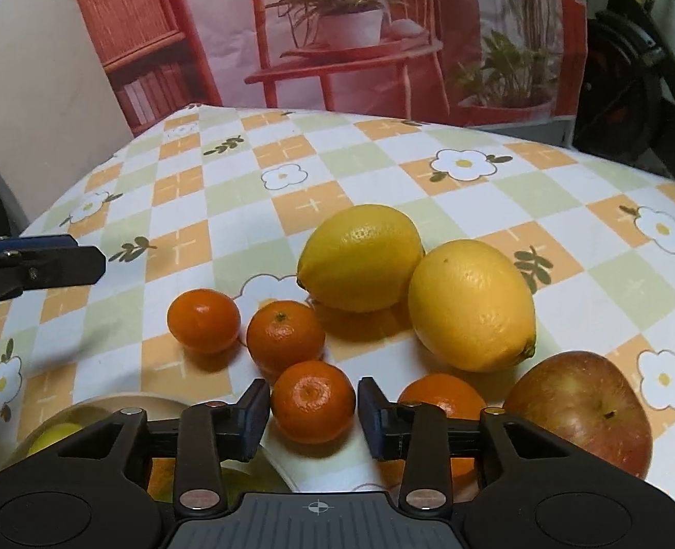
Q: i need the depth for the surface at x=234, y=266
In centimeters, please. Answer in JSON.
A: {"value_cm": 25.7}
Q: I need to know if the surface at x=588, y=235 is closer than 40 cm to the camera. Answer in JSON.
A: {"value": true}
Q: If I'm looking through this camera, how far away is the surface at x=475, y=398 (centimeters)? Answer in JSON.
A: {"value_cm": 13.7}
Q: What's the distance to the surface at x=113, y=187 from the camera position (centimeters)? Answer in JSON.
A: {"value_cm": 39.3}
Q: what is distance of the surface at x=378, y=118 to the camera
In centimeters, please. Answer in JSON.
A: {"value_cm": 40.1}
Q: Quick one: the surface at x=348, y=469 or the surface at x=591, y=142, which is farther out from the camera? Answer in JSON.
A: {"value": "surface at x=591, y=142"}
